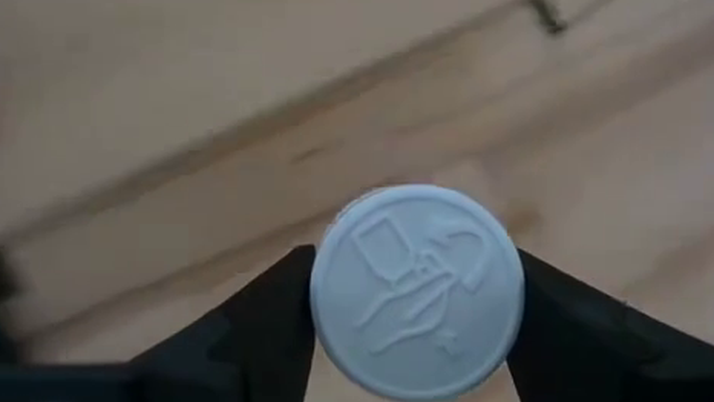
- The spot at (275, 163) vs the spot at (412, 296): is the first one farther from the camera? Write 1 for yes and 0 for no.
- 1
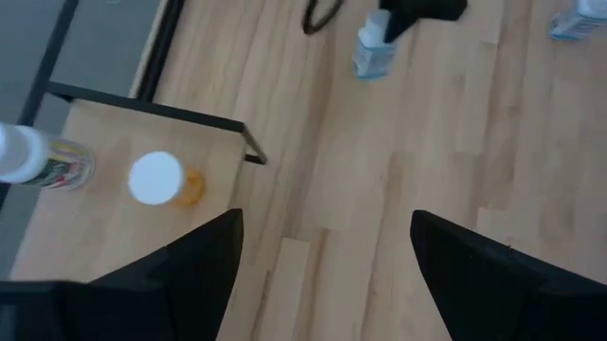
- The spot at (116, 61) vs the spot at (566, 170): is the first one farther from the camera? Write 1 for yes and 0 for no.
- 1
